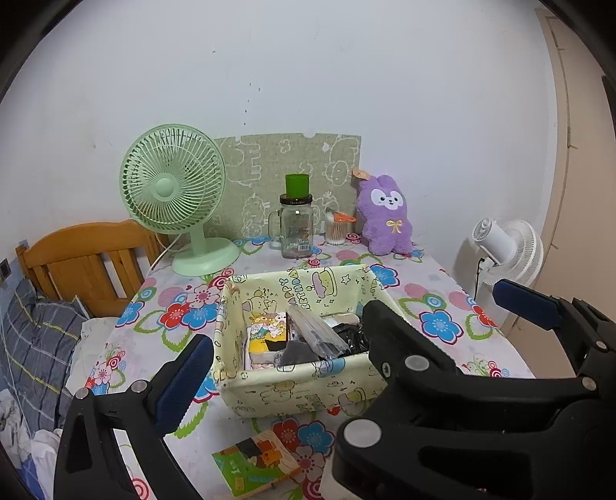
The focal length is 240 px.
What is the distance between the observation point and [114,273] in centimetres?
61.0

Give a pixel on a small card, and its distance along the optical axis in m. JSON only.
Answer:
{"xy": [255, 460], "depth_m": 0.161}

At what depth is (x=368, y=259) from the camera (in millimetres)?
542

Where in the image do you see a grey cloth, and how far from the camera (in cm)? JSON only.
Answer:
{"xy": [296, 352], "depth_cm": 23.9}

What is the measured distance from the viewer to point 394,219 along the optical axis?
0.544 metres

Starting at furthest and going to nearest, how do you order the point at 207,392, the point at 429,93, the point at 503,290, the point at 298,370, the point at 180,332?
1. the point at 429,93
2. the point at 180,332
3. the point at 207,392
4. the point at 298,370
5. the point at 503,290

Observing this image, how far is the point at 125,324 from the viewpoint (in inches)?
13.13

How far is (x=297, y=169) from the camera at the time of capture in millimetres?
579

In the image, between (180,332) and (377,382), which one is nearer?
(377,382)

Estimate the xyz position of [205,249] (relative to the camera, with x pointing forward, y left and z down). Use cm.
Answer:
(52.2, 24.9, -4.7)

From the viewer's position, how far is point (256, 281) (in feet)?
0.984

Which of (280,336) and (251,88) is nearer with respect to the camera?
(280,336)

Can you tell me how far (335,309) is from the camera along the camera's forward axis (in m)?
0.341

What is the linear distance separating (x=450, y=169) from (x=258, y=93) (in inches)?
24.23

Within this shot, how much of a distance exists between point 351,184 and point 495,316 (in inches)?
47.32

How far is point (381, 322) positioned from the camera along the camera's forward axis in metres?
0.088

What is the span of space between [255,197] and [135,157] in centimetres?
34.4

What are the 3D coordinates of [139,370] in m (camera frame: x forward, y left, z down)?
(0.257, 0.252, 0.150)

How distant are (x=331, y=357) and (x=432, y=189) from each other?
65.8 centimetres
